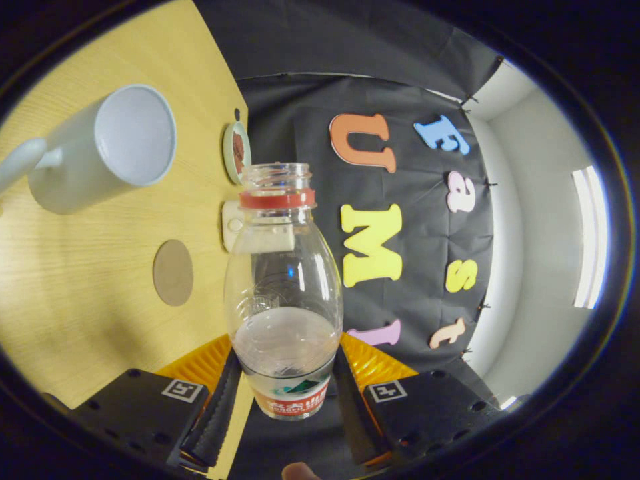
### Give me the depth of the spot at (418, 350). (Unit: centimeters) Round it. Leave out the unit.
97

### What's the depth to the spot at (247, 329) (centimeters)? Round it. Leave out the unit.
9

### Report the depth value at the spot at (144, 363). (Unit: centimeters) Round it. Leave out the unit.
14

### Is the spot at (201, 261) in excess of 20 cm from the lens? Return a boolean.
True

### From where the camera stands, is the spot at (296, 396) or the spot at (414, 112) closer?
spot at (296, 396)

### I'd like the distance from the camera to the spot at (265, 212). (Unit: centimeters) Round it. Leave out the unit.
9

